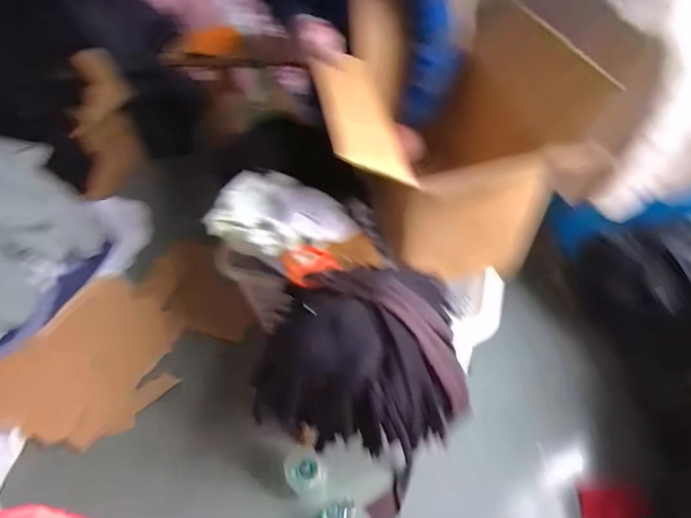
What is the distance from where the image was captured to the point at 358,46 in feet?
3.05

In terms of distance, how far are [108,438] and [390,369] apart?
923 millimetres

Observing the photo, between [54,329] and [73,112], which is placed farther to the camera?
[73,112]

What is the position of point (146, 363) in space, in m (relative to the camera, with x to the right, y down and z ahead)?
(-0.676, 0.354, 1.389)

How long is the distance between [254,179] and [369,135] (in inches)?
10.04

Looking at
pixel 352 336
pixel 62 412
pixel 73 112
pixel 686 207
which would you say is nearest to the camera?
pixel 352 336

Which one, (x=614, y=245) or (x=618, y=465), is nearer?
(x=618, y=465)

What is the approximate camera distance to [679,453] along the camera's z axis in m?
0.79

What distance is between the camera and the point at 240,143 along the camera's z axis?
5.026 ft

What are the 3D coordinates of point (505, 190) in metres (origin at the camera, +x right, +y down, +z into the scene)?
(0.305, -0.131, 0.782)

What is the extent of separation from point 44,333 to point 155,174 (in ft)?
2.29

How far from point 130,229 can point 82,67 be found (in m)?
0.64

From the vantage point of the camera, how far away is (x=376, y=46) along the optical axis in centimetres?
95.3

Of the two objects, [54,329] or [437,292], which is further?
[54,329]

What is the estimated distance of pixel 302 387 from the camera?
0.62 meters

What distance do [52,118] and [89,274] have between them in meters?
0.53

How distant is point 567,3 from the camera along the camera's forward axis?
3.794 feet

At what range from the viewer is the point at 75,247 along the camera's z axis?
127.8 cm

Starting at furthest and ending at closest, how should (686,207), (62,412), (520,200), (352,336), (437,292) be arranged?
(62,412) → (686,207) → (520,200) → (437,292) → (352,336)

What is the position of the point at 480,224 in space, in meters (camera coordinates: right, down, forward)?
(0.278, -0.070, 0.843)

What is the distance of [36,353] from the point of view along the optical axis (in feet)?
4.17

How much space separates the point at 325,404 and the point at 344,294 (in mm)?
164

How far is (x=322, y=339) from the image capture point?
620 mm
